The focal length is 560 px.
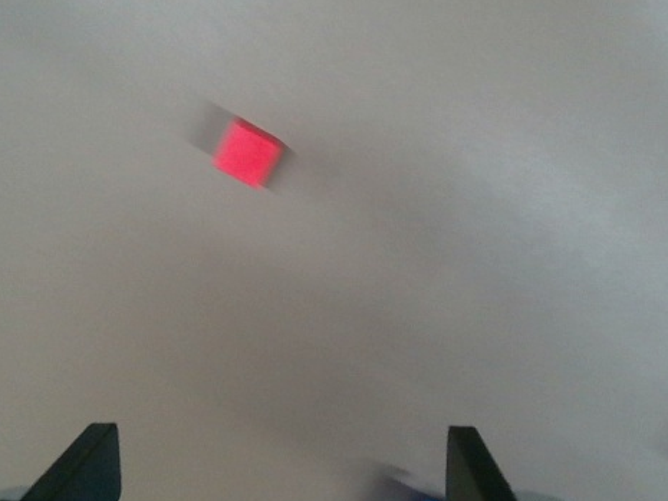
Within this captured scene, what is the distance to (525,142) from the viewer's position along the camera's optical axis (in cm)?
42.2

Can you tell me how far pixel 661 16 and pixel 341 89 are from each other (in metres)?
0.234

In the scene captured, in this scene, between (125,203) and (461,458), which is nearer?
(461,458)

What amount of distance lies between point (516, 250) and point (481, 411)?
15.1 cm

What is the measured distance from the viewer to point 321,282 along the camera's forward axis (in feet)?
1.467

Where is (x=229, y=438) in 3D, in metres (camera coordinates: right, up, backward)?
(-0.093, -0.166, -0.488)

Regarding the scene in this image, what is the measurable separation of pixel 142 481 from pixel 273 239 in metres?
0.260

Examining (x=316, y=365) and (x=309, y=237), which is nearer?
(x=309, y=237)

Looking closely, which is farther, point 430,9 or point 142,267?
point 142,267

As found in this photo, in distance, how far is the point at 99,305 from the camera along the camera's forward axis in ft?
1.437

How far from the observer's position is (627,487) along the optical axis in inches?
21.11

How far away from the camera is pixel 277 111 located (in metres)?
0.402

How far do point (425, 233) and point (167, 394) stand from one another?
255 mm

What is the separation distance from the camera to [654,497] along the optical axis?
0.540 m

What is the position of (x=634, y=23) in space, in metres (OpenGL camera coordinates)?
(0.214, 0.162, -0.400)

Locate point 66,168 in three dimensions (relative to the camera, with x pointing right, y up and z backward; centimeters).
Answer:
(-19.6, 6.0, -40.2)

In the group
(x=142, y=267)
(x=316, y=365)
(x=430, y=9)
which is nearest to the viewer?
(x=430, y=9)

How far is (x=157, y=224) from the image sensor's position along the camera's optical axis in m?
0.422

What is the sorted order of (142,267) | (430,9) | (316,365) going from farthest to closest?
(316,365) → (142,267) → (430,9)

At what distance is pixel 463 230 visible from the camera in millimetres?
441

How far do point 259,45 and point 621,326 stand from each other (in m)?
0.377

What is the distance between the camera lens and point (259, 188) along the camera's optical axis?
0.418m

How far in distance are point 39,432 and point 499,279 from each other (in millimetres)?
413
